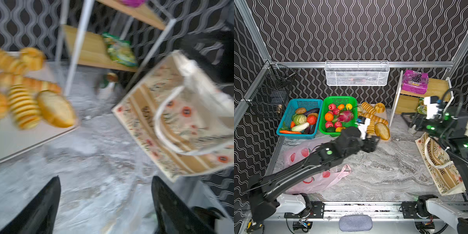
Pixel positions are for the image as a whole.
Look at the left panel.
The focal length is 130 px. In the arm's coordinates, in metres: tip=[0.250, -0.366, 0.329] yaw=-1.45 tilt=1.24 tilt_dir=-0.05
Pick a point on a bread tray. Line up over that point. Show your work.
Bread tray: at (14, 142)
Going straight down, the gripper lands at: (46, 222)
Offset right in the picture ≈ -0.130 m
Offset up in the picture ≈ 0.158 m
Picture right, in the arm's axes = (cos(yaw), sin(yaw)) = (cos(-1.45), sin(-1.45)) = (0.121, -0.993)
Picture up, in the arm's axes = (-sin(yaw), cos(yaw)) = (0.993, 0.121)
Move = offset right × picture right + offset up × picture up = -0.130 × (0.121, -0.993) + 0.158 × (0.993, 0.121) = (0.141, 0.148) m
Goal = tip + move = (0.250, -0.366) + (0.141, 0.148) = (0.391, -0.218) m
Length of the move = √(0.141² + 0.148²) = 0.204 m
Lined up to begin with (within 0.02 m)? 0.204 ≥ 0.02, so no
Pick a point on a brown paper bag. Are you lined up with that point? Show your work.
Brown paper bag: at (173, 127)
Going straight down, the gripper lands at: (46, 222)
Offset right in the picture ≈ 0.283 m
Offset up in the picture ≈ 0.204 m
Picture right, in the arm's axes = (cos(yaw), sin(yaw)) = (cos(-1.45), sin(-1.45)) = (0.121, -0.993)
Picture up, in the arm's axes = (-sin(yaw), cos(yaw)) = (0.993, 0.121)
Move = offset right × picture right + offset up × picture up = 0.283 × (0.121, -0.993) + 0.204 × (0.993, 0.121) = (0.237, -0.256) m
Goal = tip + move = (0.250, -0.366) + (0.237, -0.256) = (0.487, -0.622) m
Length of the move = √(0.237² + (-0.256)²) = 0.349 m
Lined up (within 0.02 m)? 0.349 ≥ 0.02, so no
